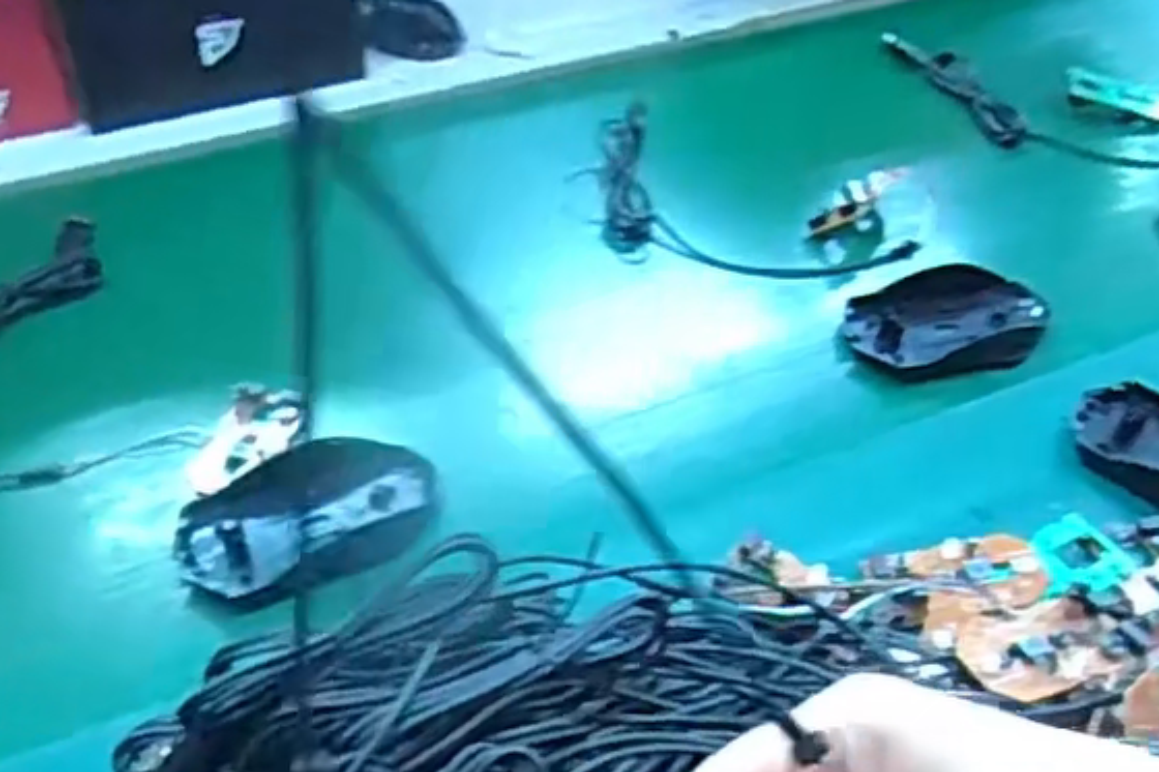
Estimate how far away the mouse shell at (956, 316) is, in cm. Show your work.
Edge pixels: (837, 339), (1047, 304)
Real size ~ 11.3 cm
Apparent size = sqrt((1047 - 837)**2 + (339 - 304)**2) = 213 px
Focal length ~ 1180 px
Distance from the camera = focal length * real size / apparent size = 1180 * 11.3 / 213 = 62.6 cm
